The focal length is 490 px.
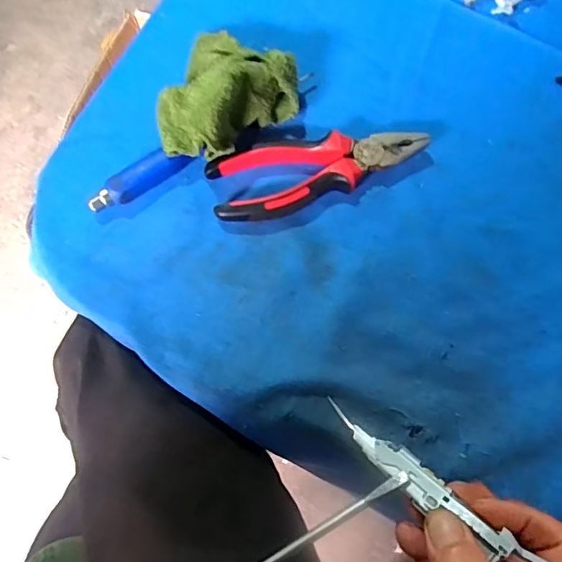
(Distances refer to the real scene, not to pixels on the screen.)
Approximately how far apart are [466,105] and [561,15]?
12.5 centimetres

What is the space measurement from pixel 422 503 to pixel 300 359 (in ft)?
0.359

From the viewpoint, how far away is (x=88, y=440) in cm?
33.0

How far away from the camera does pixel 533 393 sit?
1.047 ft

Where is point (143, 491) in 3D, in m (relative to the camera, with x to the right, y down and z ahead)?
(-0.092, 0.140, 0.326)

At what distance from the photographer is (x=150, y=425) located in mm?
325

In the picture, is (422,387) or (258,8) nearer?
(422,387)

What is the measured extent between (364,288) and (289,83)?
158 millimetres

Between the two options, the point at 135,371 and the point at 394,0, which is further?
the point at 394,0

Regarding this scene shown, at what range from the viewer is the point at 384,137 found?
0.356m

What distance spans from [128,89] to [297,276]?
196mm

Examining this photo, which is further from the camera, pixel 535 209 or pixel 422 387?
pixel 535 209

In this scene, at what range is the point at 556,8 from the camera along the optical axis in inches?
16.15

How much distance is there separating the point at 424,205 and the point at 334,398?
0.503 ft

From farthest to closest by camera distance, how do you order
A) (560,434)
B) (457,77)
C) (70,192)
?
1. (457,77)
2. (70,192)
3. (560,434)

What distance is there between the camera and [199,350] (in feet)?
1.064

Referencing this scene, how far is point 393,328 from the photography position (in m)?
0.328

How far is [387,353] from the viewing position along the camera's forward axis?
1.054ft

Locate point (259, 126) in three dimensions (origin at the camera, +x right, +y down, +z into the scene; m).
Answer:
(-0.016, -0.115, 0.365)

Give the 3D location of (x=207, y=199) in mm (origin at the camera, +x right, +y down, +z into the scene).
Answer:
(-54, -59, 356)

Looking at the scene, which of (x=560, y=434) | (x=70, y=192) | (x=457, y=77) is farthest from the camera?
(x=457, y=77)

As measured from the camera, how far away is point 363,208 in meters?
0.355

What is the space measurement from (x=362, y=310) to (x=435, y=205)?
0.096 m
